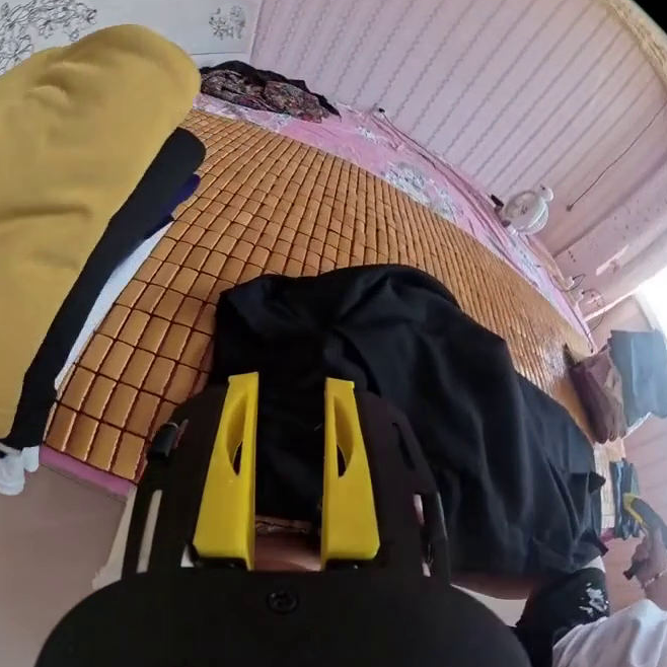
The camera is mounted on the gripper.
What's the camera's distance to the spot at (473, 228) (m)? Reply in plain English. Measured from the camera, the spot at (473, 228) is 0.93 meters away.
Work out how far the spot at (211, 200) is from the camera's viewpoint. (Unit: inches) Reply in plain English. Relative to the camera, the spot at (211, 200) sits at a depth of 16 inches.
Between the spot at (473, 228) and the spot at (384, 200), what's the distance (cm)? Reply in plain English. The 3D distance between the spot at (473, 228) and the spot at (384, 200) comes to 45 centimeters.
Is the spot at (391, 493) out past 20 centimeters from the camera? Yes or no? No
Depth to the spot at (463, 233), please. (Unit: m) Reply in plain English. Seen from the camera, the spot at (463, 233) lies at a depth of 0.83 meters.
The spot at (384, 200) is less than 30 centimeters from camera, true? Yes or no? No
